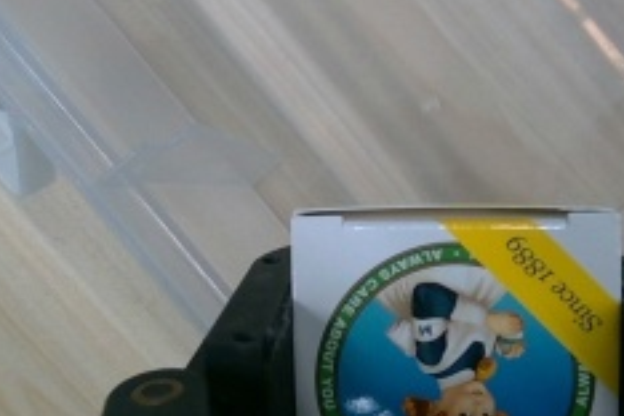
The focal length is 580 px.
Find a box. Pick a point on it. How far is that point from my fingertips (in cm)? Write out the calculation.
Where the fingertips would meet: pixel (439, 289), depth ≈ 11.2 cm
Box: pixel (454, 302), depth ≈ 8.1 cm
Ahead = object depth - fingertip depth = 8.1 - 11.2 = -3.1 cm
Right of the fingertips ≈ 0.0 cm
Down from the fingertips ≈ 0.0 cm
Straight-line distance = sqrt(ahead^2 + right^2 + down^2) = sqrt((-3.1)^2 + 0.0^2 + 0.0^2) = 3.1 cm
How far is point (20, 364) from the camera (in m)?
0.220
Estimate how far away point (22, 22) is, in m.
0.200
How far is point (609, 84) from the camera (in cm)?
20.6
